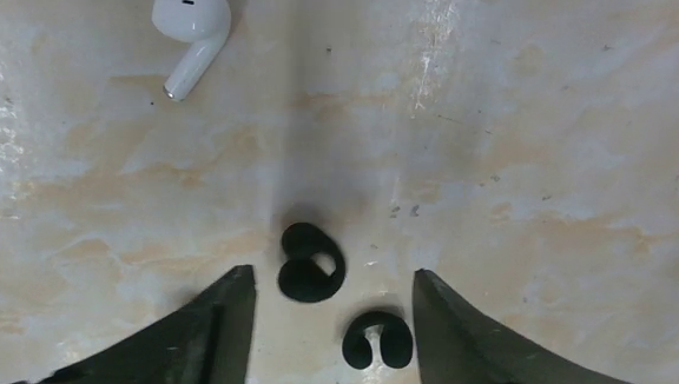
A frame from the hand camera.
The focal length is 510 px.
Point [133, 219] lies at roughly 157mm from the camera.
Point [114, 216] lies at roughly 155mm from the camera.
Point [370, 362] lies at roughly 193mm from the camera.
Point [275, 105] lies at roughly 146mm from the camera.
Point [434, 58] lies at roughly 146mm from the camera.
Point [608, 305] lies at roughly 210mm from the camera.
